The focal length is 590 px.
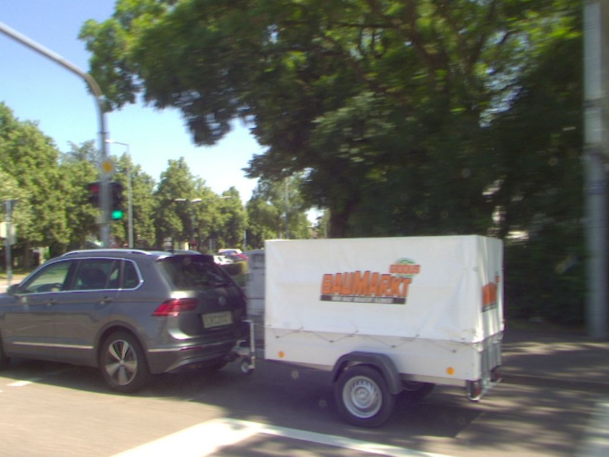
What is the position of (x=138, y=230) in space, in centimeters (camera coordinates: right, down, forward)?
(-2139, 22, 7375)

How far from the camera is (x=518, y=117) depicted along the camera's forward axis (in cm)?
1092

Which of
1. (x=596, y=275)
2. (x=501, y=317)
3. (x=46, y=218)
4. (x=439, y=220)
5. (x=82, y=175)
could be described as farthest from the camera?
(x=82, y=175)

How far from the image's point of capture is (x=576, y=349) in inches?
347

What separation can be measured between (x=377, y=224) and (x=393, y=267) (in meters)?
7.34

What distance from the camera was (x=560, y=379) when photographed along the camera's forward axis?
727 centimetres

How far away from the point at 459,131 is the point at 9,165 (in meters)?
52.9

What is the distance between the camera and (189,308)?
6214 mm

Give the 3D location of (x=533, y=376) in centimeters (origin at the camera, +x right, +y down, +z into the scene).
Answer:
(278, 176, 740)

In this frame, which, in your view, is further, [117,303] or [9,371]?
[9,371]

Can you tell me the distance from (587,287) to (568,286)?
366 mm

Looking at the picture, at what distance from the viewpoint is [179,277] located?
645cm

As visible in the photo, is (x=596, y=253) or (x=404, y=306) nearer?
(x=404, y=306)

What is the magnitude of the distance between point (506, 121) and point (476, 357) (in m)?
8.84

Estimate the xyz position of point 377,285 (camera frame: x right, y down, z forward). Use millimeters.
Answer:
(663, 507, 5462)

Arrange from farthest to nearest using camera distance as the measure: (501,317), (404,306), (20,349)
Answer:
(20,349)
(404,306)
(501,317)

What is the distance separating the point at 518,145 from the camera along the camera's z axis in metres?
11.3

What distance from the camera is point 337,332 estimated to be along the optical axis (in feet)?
18.4

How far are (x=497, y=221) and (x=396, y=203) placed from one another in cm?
205

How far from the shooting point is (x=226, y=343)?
6424 mm

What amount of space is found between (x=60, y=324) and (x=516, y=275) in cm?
521

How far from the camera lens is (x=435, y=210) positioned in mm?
11822

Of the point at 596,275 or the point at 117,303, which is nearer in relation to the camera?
the point at 117,303
